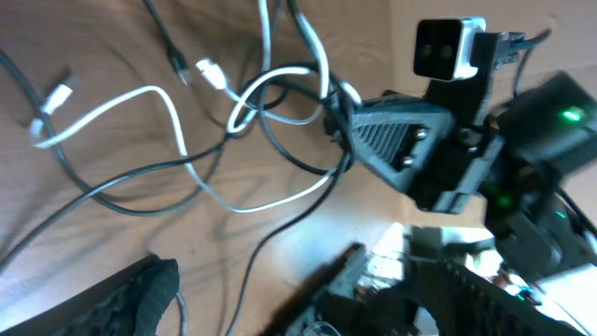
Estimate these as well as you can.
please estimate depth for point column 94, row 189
around 240 mm
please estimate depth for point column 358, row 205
around 659 mm
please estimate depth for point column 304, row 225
around 483 mm
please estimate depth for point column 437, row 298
around 89 mm
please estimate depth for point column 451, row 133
around 213 mm
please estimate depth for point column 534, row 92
around 235 mm
